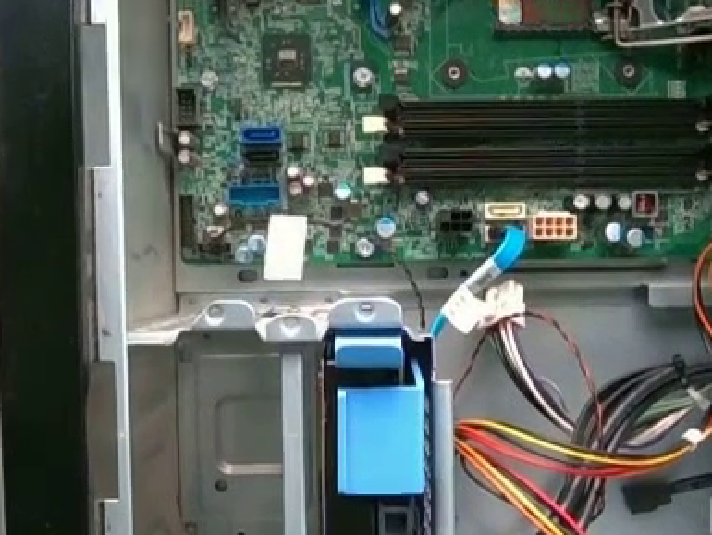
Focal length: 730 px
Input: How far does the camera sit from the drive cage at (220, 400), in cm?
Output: 32.9
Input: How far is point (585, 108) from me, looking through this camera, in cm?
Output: 31.3
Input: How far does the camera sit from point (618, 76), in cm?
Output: 31.8
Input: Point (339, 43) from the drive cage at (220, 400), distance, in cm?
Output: 16.5
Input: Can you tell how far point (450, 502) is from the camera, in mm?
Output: 185
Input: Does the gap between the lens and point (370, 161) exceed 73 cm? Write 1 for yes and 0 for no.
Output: 0
